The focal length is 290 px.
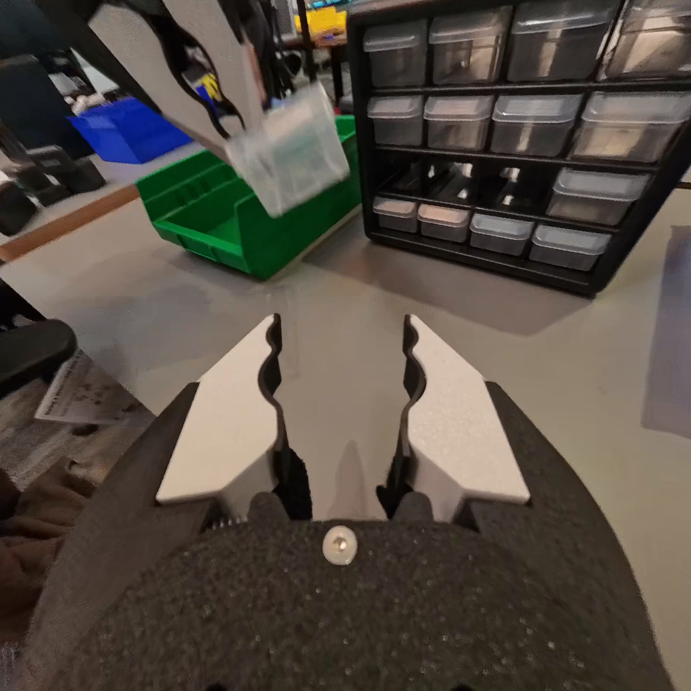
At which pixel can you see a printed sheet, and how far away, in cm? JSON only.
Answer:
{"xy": [71, 397], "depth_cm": 58.5}

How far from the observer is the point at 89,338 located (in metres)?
0.347

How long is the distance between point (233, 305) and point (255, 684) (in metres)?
0.351

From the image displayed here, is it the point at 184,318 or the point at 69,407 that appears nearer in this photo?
the point at 184,318

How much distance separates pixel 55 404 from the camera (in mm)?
574

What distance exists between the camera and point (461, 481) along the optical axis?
6.4 cm

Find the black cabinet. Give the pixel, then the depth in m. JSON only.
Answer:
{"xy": [522, 148], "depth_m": 0.241}

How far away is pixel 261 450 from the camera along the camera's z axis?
0.070 m

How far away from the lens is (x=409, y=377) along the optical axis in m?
0.111

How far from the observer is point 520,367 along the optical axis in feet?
0.801

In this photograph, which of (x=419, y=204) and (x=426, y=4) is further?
(x=419, y=204)

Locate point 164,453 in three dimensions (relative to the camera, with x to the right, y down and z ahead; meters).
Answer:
(-0.043, 0.026, 0.069)

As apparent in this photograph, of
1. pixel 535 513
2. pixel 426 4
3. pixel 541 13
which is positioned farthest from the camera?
pixel 426 4

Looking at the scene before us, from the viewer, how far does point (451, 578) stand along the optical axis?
4.6 centimetres

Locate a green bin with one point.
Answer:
[230,219]

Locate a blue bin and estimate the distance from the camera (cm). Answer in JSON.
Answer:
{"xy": [128, 129], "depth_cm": 68.5}

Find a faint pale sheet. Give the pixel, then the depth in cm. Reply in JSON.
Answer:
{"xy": [670, 329], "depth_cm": 24.7}

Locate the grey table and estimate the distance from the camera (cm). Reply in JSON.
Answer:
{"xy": [335, 298], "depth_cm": 33.3}

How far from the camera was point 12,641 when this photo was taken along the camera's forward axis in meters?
0.177

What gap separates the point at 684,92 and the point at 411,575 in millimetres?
300

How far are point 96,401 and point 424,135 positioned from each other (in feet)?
2.491

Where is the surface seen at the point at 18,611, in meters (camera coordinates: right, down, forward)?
(-0.208, 0.170, 0.185)
